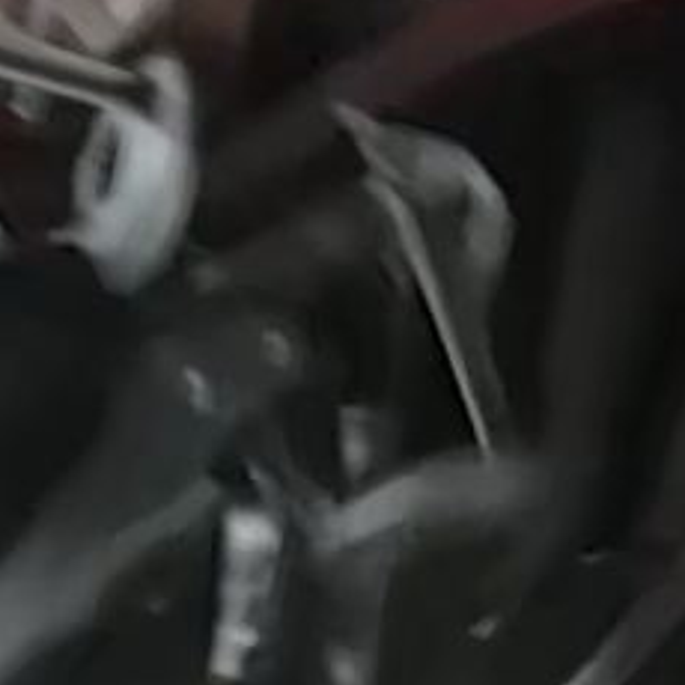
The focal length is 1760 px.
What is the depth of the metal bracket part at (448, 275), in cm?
28.6
